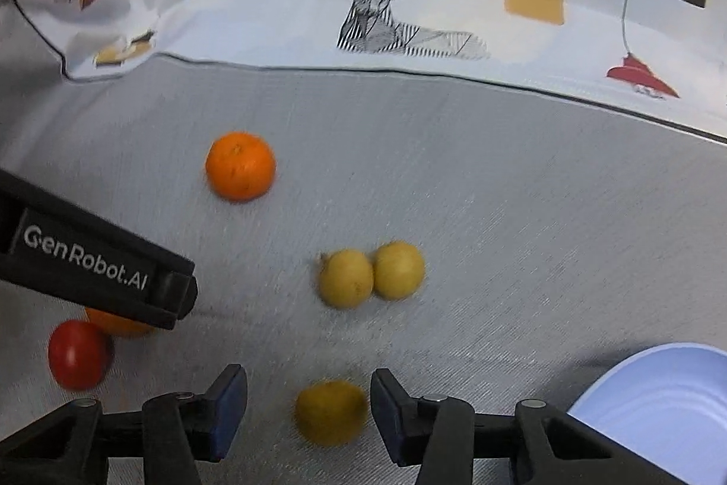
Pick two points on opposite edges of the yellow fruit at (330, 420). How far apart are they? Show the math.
True span ≈ 2.7 cm
Edge pixels: (330, 379), (330, 447)
Apparent span = 447 - 379 = 68 px
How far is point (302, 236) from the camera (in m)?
0.231
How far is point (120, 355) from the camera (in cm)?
20.0
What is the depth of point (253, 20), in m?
0.353
